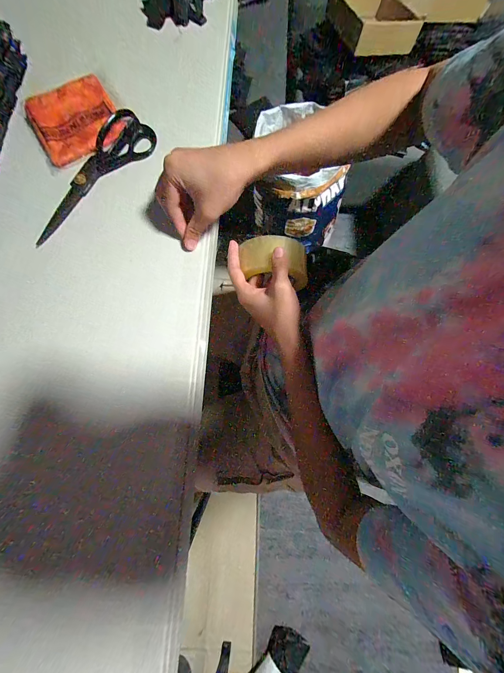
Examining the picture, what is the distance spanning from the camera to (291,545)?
934mm

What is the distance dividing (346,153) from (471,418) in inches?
13.18

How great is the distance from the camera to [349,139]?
1.071ft

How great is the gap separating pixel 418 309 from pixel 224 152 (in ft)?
0.88

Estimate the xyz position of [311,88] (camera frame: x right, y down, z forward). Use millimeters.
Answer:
(214, -881, 923)

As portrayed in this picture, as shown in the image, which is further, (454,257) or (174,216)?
(174,216)

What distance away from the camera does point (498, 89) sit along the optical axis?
21.0 cm

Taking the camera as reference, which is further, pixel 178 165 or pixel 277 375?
pixel 277 375

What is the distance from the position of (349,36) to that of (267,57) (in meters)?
0.27

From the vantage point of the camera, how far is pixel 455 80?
0.817 ft

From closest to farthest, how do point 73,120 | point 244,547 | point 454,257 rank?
point 454,257, point 73,120, point 244,547

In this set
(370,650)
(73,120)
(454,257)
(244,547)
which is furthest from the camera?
(244,547)

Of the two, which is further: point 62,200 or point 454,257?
point 62,200

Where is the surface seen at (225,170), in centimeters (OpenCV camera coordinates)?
(-3.0, -18.9, 29.5)

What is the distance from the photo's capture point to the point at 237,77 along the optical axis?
80.0cm

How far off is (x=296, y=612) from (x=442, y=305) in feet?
3.88

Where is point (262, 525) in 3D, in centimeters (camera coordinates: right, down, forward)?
(3.7, 69.0, 94.6)

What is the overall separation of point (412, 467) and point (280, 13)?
107.2cm

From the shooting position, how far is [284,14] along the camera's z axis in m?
0.69

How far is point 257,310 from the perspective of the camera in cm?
34.9

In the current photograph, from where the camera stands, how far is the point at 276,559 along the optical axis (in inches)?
36.22

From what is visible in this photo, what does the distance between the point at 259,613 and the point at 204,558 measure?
26.0 cm

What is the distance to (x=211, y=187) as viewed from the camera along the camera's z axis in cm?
29.9
